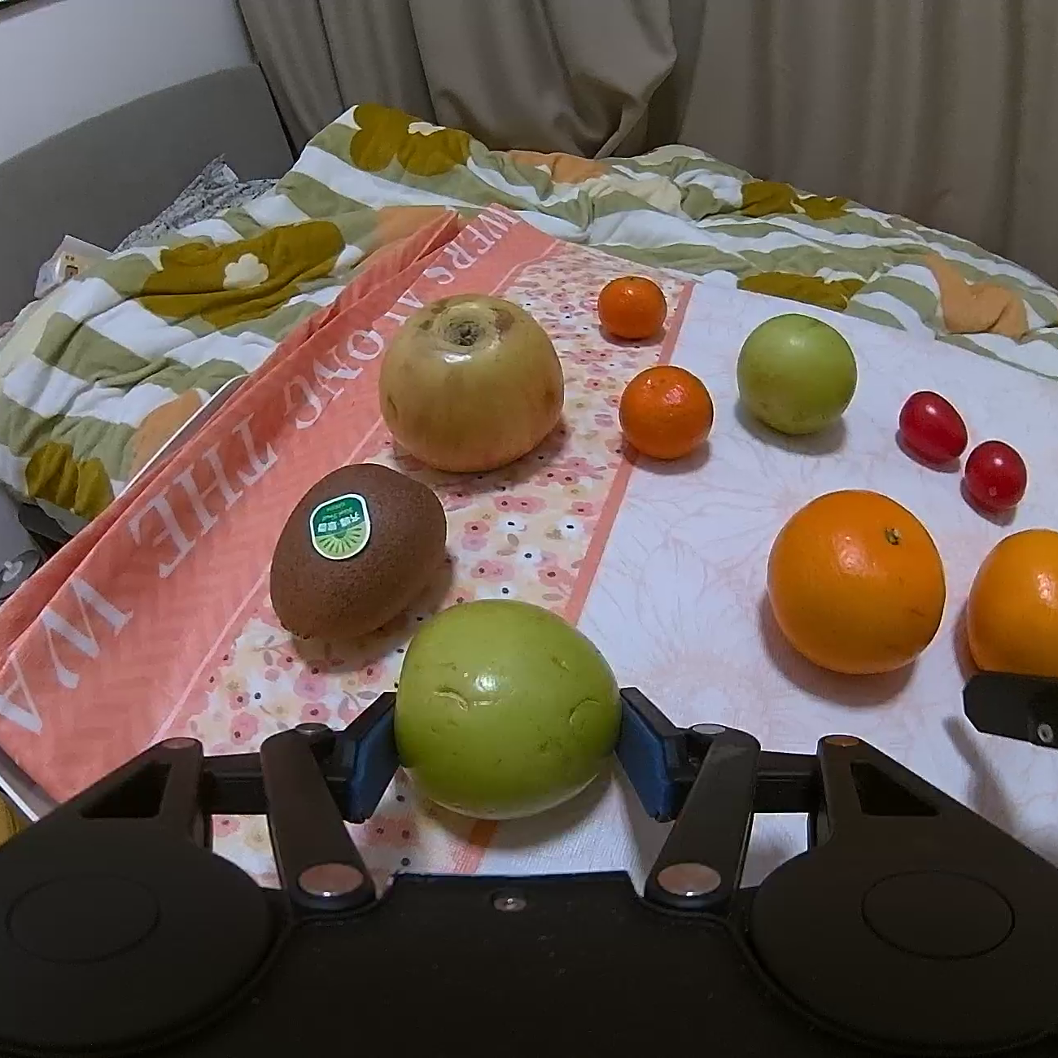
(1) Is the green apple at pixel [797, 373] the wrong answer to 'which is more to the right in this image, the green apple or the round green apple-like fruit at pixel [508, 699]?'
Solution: no
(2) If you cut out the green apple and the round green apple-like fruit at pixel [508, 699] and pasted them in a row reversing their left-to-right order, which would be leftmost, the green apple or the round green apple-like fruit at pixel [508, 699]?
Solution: the green apple
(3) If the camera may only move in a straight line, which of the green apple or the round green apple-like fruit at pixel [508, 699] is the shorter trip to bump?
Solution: the round green apple-like fruit
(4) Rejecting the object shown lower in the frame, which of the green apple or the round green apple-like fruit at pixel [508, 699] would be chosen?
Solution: the green apple
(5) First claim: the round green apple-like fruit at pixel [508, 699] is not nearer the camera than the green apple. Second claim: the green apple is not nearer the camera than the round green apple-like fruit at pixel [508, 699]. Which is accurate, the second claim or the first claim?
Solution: the second claim
